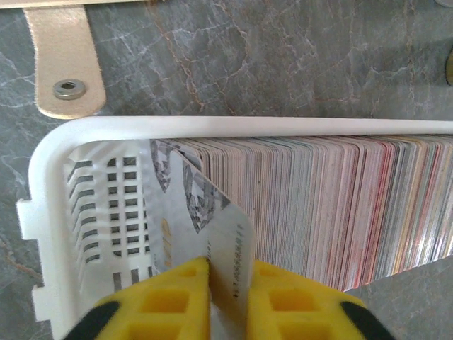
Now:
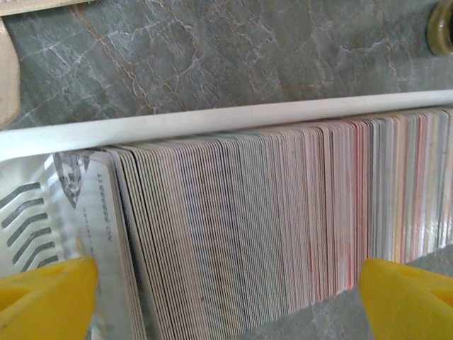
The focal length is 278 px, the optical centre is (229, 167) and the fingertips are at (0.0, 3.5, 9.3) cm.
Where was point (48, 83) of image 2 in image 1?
[113, 70]
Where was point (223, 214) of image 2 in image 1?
[269, 211]
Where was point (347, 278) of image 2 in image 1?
[354, 280]
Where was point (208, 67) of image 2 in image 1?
[255, 72]
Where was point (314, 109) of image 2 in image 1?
[352, 127]
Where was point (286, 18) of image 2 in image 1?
[328, 36]
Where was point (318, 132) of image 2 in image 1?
[355, 149]
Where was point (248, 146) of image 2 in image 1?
[298, 155]
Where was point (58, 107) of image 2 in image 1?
[118, 93]
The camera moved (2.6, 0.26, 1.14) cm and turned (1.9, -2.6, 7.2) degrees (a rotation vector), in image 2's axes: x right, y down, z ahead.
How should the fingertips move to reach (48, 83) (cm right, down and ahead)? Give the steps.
Same point in image 1: (113, 70)
Lens distortion: small
Without the rotation = (113, 70) rotated by (-1.9, 2.6, -7.2) degrees = (118, 96)
Disparity in x = 118 − 48 = 70 px
Pixels from centre = 118 − 229 = -111 px
Depth = (focal length × move right − pixels from centre × move ahead) / disparity = (278 × 2.6 − (-111) × 1.14) / 70 = (722.8 − (-126.54)) / 70 = 849.34 / 70 = 12.1 cm
Right of the camera = (x − centre x) × depth / focal length = (48 − 229) × 12.1 / 278 = -7.9 cm
Down from the camera = (y − centre y) × depth / focal length = (83 − 167) × 12.1 / 278 = -3.7 cm
Offset = (right, down, depth) − fingertips = (-7.9, -3.7, 12.1) − (0.0, 3.5, 9.3) = (-7.9, -7.2, 2.8) cm
Would closing now pinch that exact spot? no
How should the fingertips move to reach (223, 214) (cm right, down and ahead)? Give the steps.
Same point in image 1: (269, 211)
Lens distortion: small
Without the rotation = (269, 211) rotated by (-1.9, 2.6, -7.2) degrees = (288, 215)
Disparity in x = 288 − 223 = 65 px
Pixels from centre = 288 − 229 = 59 px
Depth = (focal length × move right − pixels from centre × move ahead) / disparity = (278 × 2.6 − 59 × 1.14) / 65 = (722.8 − 67.26) / 65 = 655.54 / 65 = 10.1 cm
Right of the camera = (x − centre x) × depth / focal length = (223 − 229) × 10.1 / 278 = -0.2 cm
Down from the camera = (y − centre y) × depth / focal length = (214 − 167) × 10.1 / 278 = 1.7 cm
Offset = (right, down, depth) − fingertips = (-0.2, 1.7, 10.1) − (0.0, 3.5, 9.3) = (-0.2, -1.8, 0.8) cm
Would closing now pinch that exact spot? maybe
